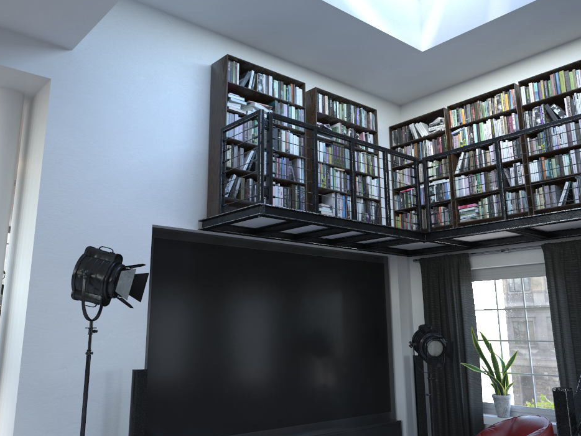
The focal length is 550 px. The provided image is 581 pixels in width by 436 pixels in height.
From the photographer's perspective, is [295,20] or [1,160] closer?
[1,160]

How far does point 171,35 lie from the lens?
529 centimetres

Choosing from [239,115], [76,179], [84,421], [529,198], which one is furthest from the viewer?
[529,198]

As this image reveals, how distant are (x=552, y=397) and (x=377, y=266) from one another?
232 centimetres

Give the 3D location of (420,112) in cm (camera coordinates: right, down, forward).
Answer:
(174, -140, 732)

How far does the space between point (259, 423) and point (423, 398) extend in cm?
219

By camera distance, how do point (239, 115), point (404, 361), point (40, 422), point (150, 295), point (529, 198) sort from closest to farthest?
point (40, 422), point (150, 295), point (239, 115), point (529, 198), point (404, 361)

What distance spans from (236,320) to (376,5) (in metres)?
3.51

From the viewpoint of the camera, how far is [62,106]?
447cm

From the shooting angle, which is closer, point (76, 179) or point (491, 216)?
point (76, 179)

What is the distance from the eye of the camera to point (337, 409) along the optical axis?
6123mm

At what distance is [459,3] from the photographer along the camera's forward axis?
5792 mm

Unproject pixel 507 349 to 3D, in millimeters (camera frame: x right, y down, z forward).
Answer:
(2404, 1455, 6210)

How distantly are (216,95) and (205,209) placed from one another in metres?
1.14

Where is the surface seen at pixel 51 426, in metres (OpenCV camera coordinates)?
(-1.75, 1.53, 4.08)

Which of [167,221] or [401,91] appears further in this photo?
[401,91]

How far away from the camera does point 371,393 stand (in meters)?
6.50

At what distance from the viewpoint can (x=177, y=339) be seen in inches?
196

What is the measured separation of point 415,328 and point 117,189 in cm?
415

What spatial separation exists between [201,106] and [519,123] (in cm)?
341

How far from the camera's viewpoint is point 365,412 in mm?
6396

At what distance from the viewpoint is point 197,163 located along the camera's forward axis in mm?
5262

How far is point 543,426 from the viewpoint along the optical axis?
17.1 ft
